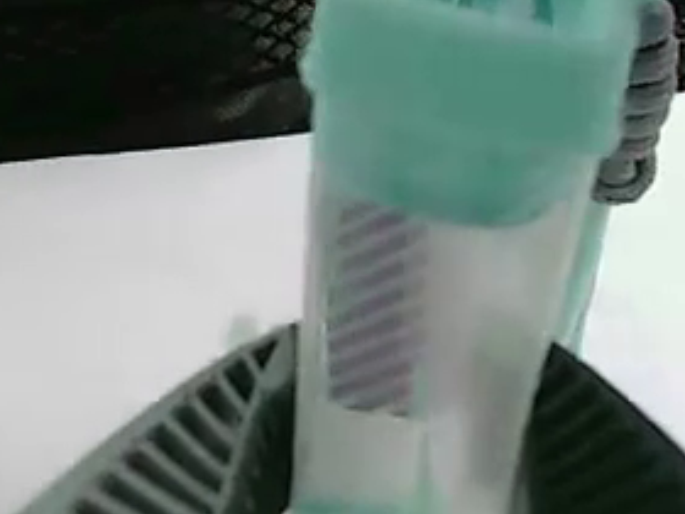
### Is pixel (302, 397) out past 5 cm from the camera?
Yes

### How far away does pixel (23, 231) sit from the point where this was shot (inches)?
~16.2 in

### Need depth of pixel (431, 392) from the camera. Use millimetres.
~111 mm

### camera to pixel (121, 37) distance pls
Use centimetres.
~73.9 cm

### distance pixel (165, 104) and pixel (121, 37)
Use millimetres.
~59 mm

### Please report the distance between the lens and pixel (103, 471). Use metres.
~0.102 m

